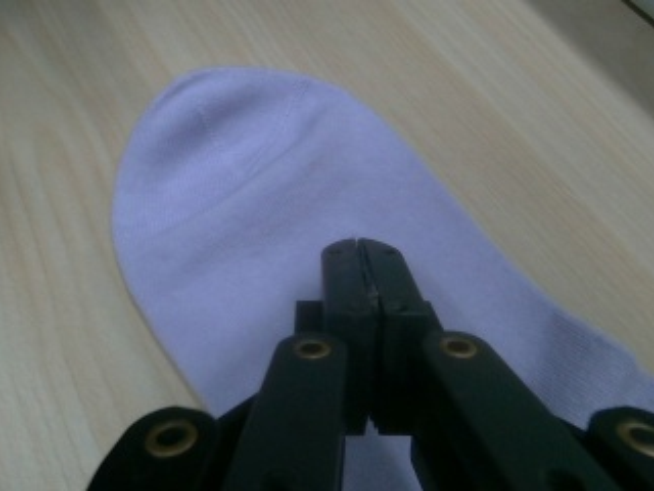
> What depth would a depth sensor at the camera report for the point at [52, 408]? Report lengths in cm. Digits only.
10.5
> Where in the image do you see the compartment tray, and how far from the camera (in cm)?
not in this picture
> Locate a pale lilac sock with one point.
[272, 226]
